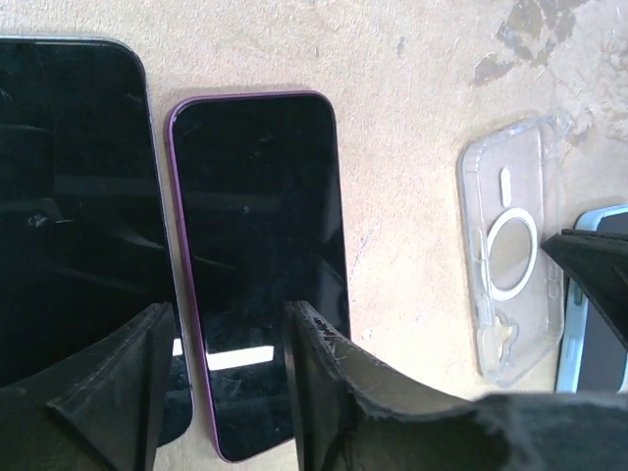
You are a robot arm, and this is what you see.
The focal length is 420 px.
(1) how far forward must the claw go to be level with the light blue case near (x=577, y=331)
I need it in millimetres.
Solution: roughly 64mm
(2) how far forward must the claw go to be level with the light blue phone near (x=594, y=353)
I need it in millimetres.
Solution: roughly 58mm
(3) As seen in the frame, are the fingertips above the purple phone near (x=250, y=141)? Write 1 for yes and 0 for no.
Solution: 0
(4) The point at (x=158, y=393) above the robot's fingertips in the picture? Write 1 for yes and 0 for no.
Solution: 0
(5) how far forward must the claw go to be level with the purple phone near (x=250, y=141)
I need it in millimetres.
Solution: roughly 51mm
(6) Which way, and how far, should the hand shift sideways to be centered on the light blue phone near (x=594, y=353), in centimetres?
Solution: 25.0cm right
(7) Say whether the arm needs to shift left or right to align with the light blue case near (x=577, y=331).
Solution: right
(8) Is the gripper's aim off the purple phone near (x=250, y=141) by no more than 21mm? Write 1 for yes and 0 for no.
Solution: 0
